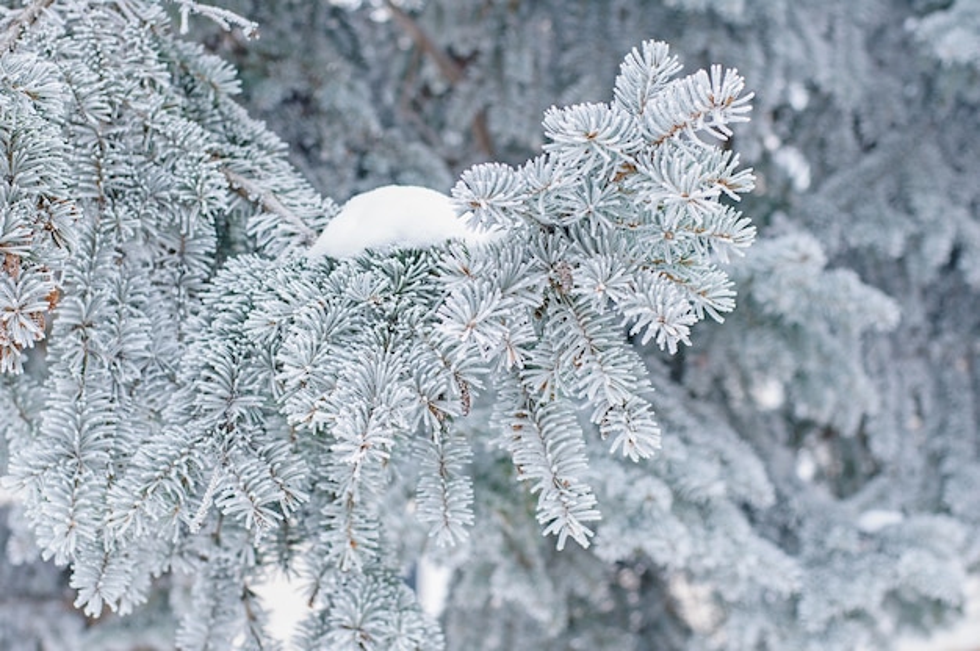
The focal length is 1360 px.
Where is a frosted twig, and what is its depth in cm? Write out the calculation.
Location: (268, 202)
Opposite edges: (223, 169), (315, 237)
Apparent size = sqrt((315 - 223)^2 + (237 - 169)^2) = 114 px
Real size: about 8.2 cm
Depth = focal length * real size / apparent size = 1360 * 8.2 / 114 = 97.8 cm
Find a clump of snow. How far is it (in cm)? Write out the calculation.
Location: (393, 222)
Opposite edges: (320, 235), (495, 233)
Apparent size = sqrt((495 - 320)^2 + (235 - 233)^2) = 175 px
Real size: about 11.7 cm
Depth = focal length * real size / apparent size = 1360 * 11.7 / 175 = 90.9 cm
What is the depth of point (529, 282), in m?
0.799
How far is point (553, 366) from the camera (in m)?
0.819
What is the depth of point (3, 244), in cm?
79.2
